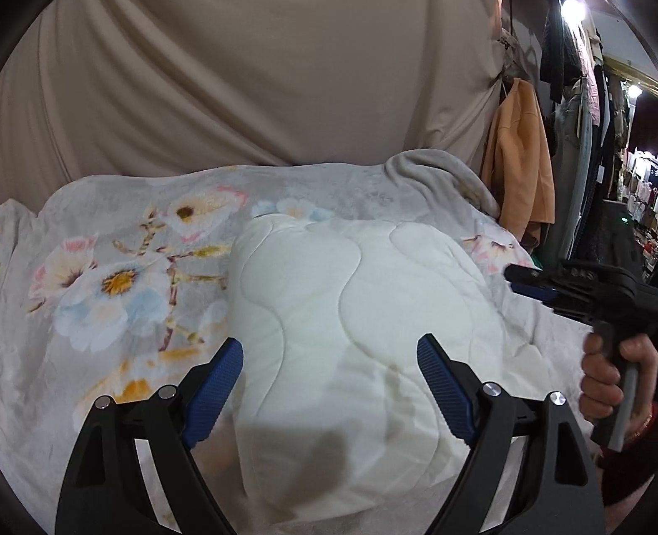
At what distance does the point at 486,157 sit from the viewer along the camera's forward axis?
2.259ft

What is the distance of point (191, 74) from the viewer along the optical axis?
0.381 meters

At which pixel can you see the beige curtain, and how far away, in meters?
(245, 79), 0.442 meters

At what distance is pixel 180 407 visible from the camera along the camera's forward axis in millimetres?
63

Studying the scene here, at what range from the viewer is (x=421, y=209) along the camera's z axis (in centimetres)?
59.0

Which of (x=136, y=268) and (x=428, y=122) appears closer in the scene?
(x=136, y=268)

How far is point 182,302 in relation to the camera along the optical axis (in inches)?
11.94

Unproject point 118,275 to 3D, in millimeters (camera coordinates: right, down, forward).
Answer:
(-346, 13, 318)

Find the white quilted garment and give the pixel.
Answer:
(353,331)

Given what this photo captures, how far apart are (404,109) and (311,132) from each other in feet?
0.951

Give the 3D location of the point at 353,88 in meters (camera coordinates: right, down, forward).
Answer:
(0.063, -0.460, 0.542)

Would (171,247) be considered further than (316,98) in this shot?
No

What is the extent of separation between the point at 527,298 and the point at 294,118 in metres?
0.663

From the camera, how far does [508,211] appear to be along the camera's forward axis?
2.089ft

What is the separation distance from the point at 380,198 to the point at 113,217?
62.8 cm

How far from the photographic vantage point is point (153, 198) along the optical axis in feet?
1.587

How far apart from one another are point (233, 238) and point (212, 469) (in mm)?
358

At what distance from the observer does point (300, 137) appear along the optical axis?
608mm

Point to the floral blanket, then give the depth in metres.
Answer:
[120, 280], 0.310 metres

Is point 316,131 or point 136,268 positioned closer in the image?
point 136,268
